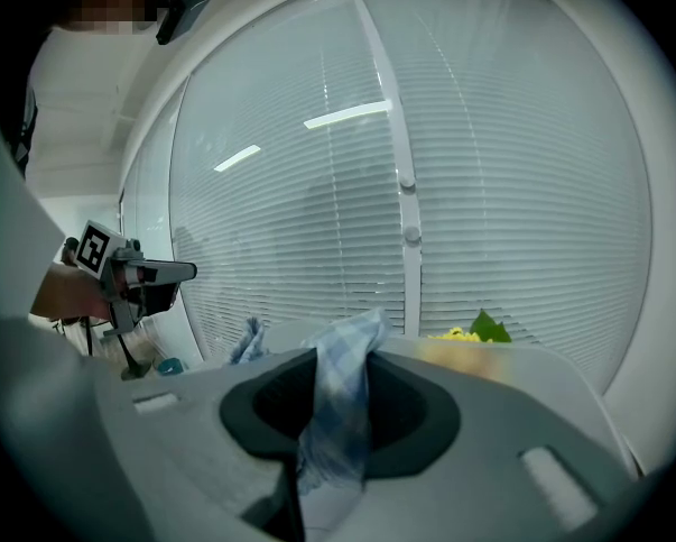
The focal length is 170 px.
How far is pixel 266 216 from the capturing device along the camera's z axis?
0.46 meters

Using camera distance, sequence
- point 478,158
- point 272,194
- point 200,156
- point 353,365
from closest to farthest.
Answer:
point 353,365, point 478,158, point 272,194, point 200,156

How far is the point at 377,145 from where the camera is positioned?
0.32 m

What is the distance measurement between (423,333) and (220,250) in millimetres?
714

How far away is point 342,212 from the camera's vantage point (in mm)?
389

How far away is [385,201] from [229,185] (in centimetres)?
52.0

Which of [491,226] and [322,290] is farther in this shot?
[322,290]

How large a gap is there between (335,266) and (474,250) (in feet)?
1.07

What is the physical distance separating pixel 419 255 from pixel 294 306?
14.80 inches

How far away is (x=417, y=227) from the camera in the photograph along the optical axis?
0.32 m

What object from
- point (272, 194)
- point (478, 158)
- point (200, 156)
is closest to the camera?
point (478, 158)

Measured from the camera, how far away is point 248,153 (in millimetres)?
440

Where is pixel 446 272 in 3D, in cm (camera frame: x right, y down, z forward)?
(23.7, 0.4, 32.9)

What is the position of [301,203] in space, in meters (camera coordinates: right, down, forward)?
(-0.098, -0.176, 0.420)

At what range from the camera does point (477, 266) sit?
30.4 cm

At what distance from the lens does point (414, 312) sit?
36.3 cm

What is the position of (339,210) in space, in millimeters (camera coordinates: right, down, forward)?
(2, -145, 391)

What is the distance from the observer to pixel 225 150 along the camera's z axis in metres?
0.47

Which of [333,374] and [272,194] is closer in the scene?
[333,374]

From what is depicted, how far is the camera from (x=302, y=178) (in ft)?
1.32

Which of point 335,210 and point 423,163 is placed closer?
point 423,163

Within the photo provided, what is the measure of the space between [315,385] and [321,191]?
40.4 centimetres

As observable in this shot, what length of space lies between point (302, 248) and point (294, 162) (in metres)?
0.24
